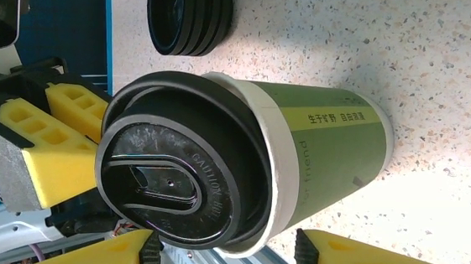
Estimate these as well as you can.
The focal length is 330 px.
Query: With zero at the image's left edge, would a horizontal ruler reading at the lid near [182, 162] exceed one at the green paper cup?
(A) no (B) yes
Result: A
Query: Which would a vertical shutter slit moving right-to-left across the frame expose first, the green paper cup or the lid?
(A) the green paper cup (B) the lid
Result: A
